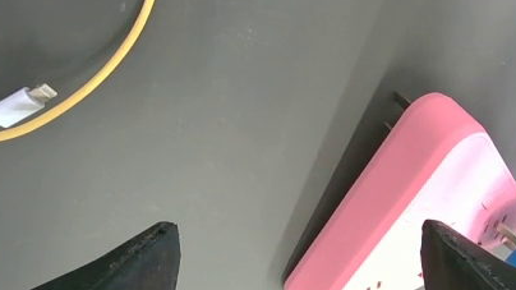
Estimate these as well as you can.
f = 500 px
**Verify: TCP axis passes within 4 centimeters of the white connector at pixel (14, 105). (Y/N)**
N

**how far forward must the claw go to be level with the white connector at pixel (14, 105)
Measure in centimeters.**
Around 3.3 centimeters to go.

